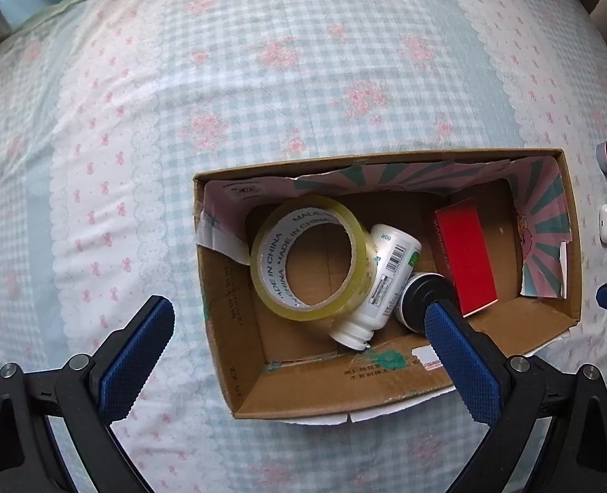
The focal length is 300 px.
Q1. Is the yellow tape roll at 310,257 more than 60 centimetres from where the picture was taken?
1) No
2) Yes
A1. 1

Q2. The white pill bottle at 380,286: how much farther than pixel 222,187?
1) 5 centimetres
2) 3 centimetres
3) 2 centimetres
4) 8 centimetres
A2. 2

Q3. So how far is the white pill bottle at 380,286 from the open cardboard box at 329,397?
1) 10 centimetres
2) 5 centimetres
A3. 1

Q4. Pixel 211,164 — depth?
1) 58 centimetres
2) 28 centimetres
A4. 2

Q5. I want the one farther from the camera, the open cardboard box at 329,397 or the red box at 466,253.
1) the open cardboard box
2) the red box
A5. 2

Q6. Does pixel 161,260 appear closer to the camera than pixel 366,272 in this picture?
1) No
2) Yes
A6. 1

Q7. What is the distance between the camera and pixel 73,295?
1) 113 centimetres
2) 56 centimetres
3) 28 centimetres
4) 14 centimetres
A7. 3

